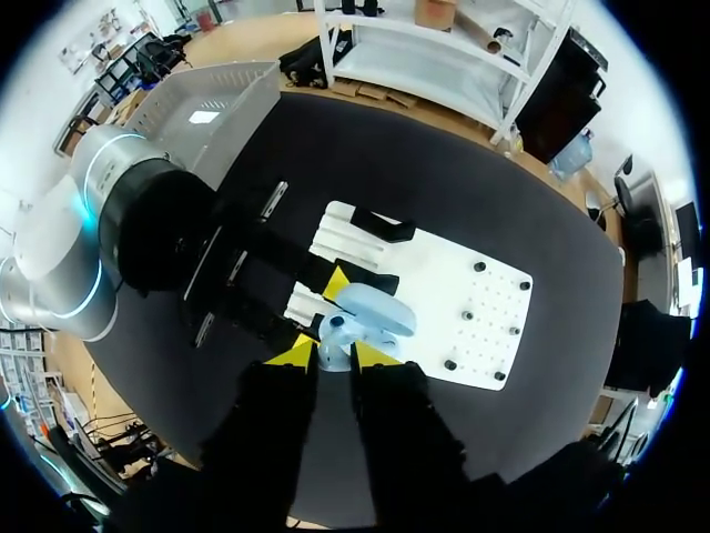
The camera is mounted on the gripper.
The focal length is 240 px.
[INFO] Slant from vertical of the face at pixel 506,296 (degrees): 89
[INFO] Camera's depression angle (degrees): 80
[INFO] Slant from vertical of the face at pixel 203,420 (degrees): 90
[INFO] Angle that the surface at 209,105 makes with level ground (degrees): 3
